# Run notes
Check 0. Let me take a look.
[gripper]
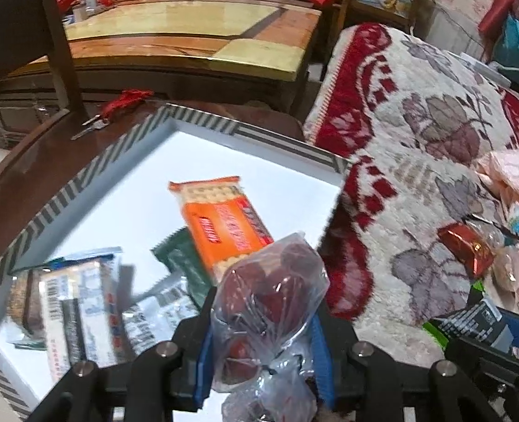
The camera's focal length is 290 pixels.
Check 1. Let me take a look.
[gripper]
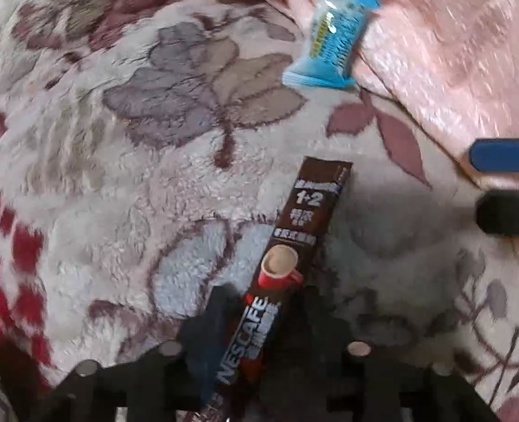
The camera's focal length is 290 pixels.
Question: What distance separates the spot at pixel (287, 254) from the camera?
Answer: 112 millimeters

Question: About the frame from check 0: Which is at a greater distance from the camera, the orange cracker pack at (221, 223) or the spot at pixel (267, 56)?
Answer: the spot at pixel (267, 56)

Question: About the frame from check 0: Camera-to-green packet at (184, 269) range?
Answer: 204 millimeters

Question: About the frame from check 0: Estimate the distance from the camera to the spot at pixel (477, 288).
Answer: 125 millimeters

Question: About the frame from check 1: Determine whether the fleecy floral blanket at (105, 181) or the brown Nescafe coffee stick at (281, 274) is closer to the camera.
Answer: the brown Nescafe coffee stick

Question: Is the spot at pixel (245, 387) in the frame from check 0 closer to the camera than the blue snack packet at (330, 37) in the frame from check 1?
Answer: yes

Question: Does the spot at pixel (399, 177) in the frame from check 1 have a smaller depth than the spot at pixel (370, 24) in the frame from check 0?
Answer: yes

